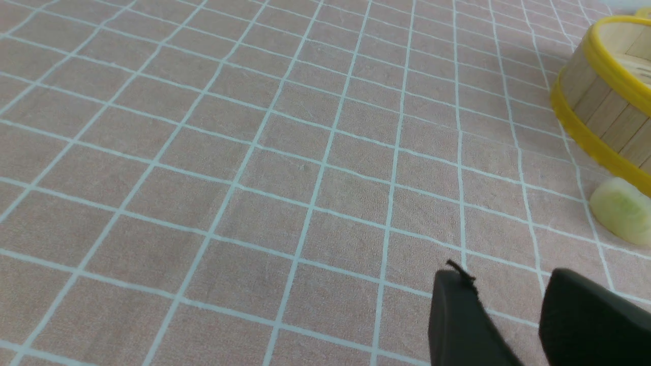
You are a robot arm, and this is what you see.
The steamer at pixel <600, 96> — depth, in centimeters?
37.5cm
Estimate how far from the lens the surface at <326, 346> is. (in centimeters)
21.6cm
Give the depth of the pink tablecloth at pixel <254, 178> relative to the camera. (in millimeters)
280mm
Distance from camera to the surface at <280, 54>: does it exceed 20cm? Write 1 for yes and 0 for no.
1
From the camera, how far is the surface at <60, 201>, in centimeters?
23.6cm
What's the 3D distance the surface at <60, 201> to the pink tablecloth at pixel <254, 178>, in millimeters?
102mm
